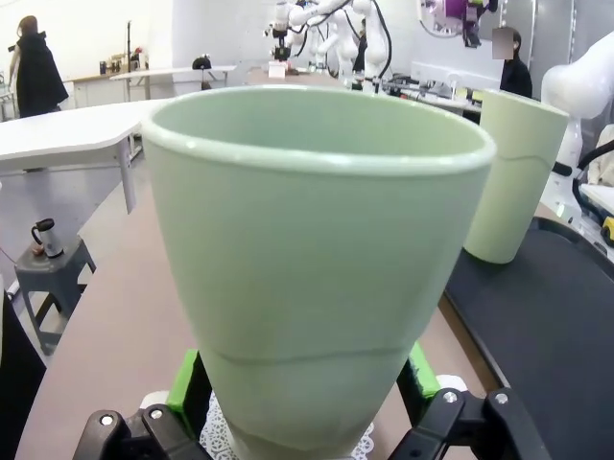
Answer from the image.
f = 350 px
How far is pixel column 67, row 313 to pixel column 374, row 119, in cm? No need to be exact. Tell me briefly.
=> The Euclidean distance from pixel column 67, row 313 to pixel column 374, row 119 measures 136 cm.
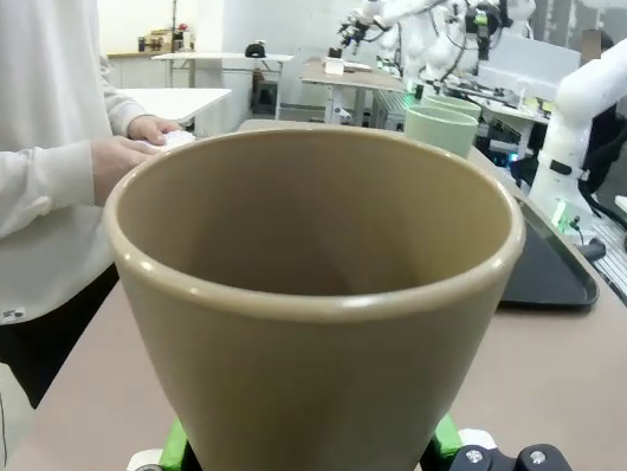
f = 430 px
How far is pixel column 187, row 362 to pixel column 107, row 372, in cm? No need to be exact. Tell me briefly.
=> The Euclidean distance from pixel column 187, row 362 to pixel column 107, row 372 measures 29 cm.
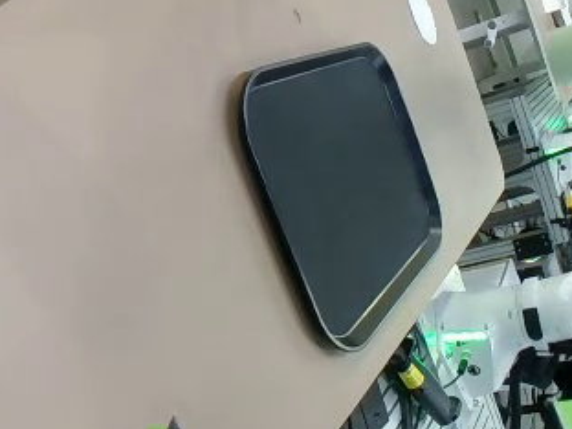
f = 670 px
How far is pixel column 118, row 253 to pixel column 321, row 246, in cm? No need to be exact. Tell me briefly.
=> The Euclidean distance from pixel column 118, row 253 to pixel column 321, row 246 measures 23 cm.
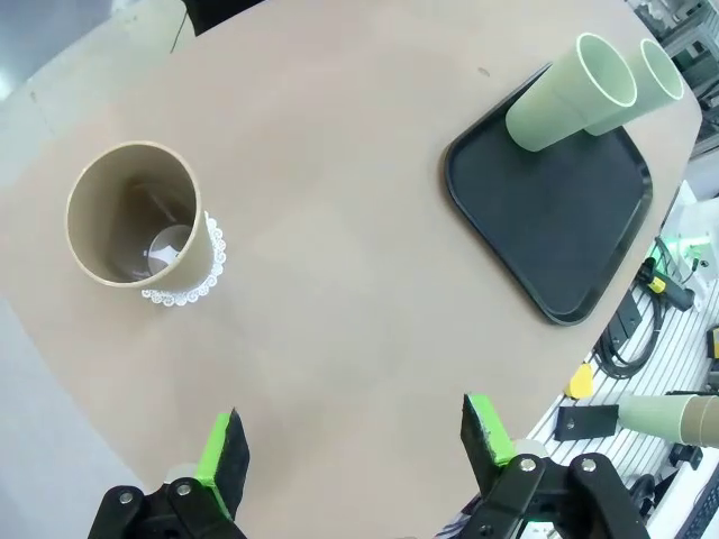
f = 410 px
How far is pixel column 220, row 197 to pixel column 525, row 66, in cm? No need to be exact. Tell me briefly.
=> The Euclidean distance from pixel column 220, row 197 to pixel column 525, row 66 measures 44 cm.
